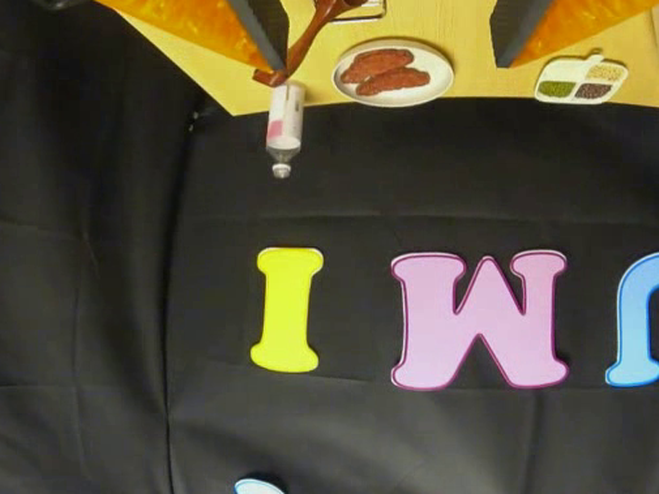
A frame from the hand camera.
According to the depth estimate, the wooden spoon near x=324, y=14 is 364 mm from the camera.
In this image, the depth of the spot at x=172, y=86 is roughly 1058 mm.
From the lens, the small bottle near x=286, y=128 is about 696 mm away.
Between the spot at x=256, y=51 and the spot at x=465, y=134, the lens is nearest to the spot at x=256, y=51.
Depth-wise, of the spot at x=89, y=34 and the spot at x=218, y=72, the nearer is the spot at x=218, y=72.
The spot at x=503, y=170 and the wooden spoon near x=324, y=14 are 579 mm apart.
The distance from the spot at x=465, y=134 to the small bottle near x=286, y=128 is 392 mm.
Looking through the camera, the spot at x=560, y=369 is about 704 mm away.
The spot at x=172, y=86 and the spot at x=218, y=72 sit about 509 mm from each other.
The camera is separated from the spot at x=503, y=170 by 802 mm.
